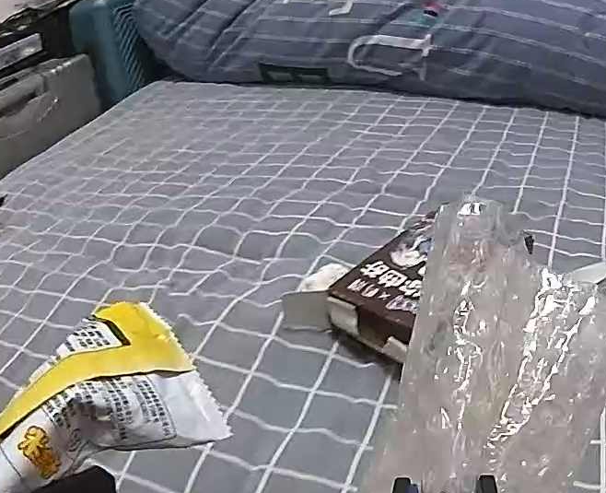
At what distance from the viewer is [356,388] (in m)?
0.376

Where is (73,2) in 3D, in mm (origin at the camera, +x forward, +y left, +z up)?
(1130, 542, 559)

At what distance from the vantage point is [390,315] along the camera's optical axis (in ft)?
1.195

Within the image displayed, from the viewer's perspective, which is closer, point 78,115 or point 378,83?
point 378,83

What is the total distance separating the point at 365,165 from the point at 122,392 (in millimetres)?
566

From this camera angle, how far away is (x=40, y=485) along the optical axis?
15.0 cm

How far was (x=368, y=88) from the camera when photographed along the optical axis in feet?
3.298

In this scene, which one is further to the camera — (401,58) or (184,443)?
(401,58)

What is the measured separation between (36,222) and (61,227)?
0.063m

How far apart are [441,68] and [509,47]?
0.121m

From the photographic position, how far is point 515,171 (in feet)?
2.151

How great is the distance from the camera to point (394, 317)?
1.186ft

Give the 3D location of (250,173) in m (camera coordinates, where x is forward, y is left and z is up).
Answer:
(0.726, 0.068, 0.094)

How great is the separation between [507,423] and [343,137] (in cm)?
71.3

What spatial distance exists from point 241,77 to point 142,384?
1.024 metres

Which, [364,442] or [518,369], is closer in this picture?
[518,369]

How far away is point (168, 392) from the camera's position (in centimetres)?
18.6

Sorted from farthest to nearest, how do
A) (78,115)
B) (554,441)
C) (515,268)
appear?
(78,115), (515,268), (554,441)

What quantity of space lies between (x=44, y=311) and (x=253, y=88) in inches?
27.79

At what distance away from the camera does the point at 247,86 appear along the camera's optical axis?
3.674ft

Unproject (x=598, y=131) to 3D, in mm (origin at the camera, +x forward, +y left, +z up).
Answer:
(768, -431, 192)

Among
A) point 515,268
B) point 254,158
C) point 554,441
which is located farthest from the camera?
point 254,158

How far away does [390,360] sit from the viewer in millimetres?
394
